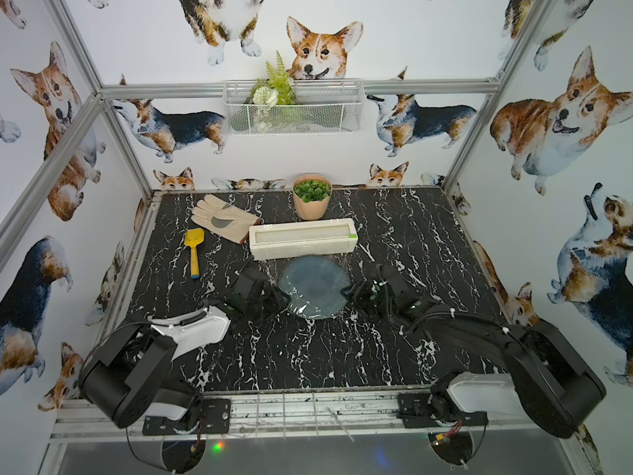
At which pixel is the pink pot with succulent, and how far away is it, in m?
(312, 192), 1.038 m
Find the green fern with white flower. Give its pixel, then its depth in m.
(275, 92), 0.830 m
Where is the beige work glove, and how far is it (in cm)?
(229, 222), 113.4 cm
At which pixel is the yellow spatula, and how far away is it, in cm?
(193, 237), 107.9 cm
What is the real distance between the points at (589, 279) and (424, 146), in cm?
61.6
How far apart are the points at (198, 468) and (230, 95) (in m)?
0.94
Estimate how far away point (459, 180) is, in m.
1.23
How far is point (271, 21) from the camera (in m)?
0.83
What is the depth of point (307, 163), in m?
1.19
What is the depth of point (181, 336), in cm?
50.3
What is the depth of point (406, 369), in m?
0.82
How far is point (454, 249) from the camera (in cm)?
106.4
